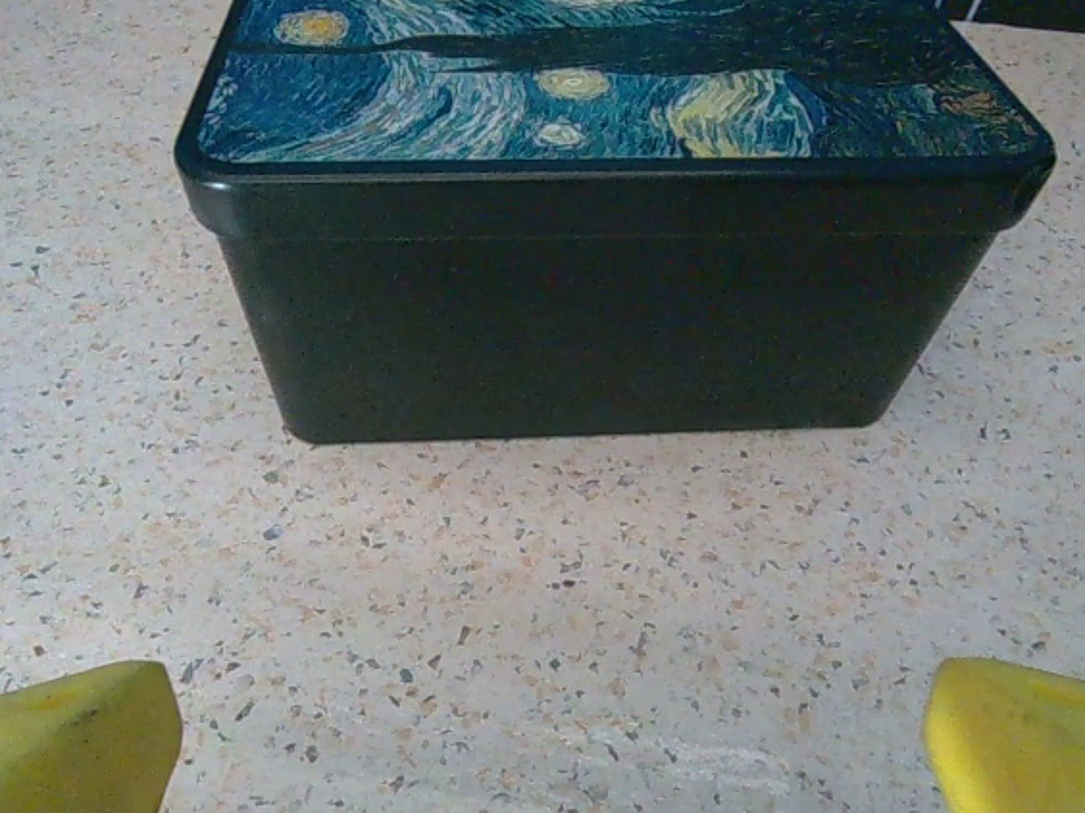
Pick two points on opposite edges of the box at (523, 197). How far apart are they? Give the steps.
Actual size ≈ 16.5 cm
Endpoints: (189, 197), (1034, 197)
Apparent size = 1034 − 189 = 845 px
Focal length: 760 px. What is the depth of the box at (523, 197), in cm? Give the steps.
Distance from the camera = focal length × actual size ÷ apparent size = 760 × 16.5 ÷ 845 = 14.8 cm
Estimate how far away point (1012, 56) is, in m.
0.356
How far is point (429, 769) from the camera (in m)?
0.155
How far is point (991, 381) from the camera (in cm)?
22.7
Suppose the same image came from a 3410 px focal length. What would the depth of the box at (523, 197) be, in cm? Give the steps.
Distance from the camera = focal length × actual size ÷ apparent size = 3410 × 16.5 ÷ 845 = 66.6 cm
